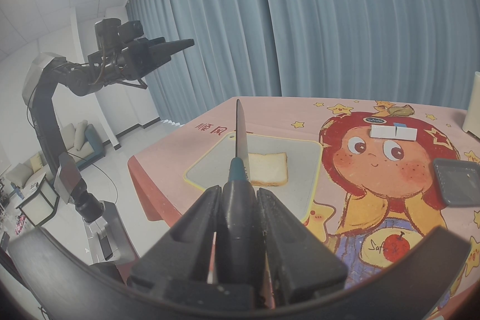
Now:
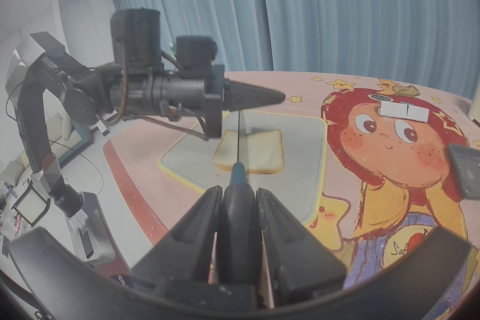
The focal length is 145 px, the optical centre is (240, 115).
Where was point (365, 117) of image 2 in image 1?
[357, 139]
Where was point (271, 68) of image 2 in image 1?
[279, 93]
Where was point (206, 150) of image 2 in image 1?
[224, 166]
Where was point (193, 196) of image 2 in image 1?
hidden
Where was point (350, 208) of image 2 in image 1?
[335, 212]
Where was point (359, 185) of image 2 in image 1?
[344, 195]
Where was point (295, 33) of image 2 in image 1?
[300, 58]
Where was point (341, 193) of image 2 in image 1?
[329, 201]
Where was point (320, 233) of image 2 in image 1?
[311, 229]
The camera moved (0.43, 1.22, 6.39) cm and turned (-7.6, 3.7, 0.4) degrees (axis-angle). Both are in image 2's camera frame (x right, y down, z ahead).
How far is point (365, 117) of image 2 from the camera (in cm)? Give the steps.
In image 1: (357, 139)
Lens distortion: too large to triangulate
Depth ≈ 22.2 cm
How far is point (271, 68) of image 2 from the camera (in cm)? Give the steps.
In image 1: (279, 93)
Lens distortion: small
Without the rotation = (279, 93) rotated by (7.6, -3.7, -0.4) degrees = (270, 73)
Shift in y = 73 - 68 = 5 px, too small to triangulate
Depth ≈ 105.8 cm
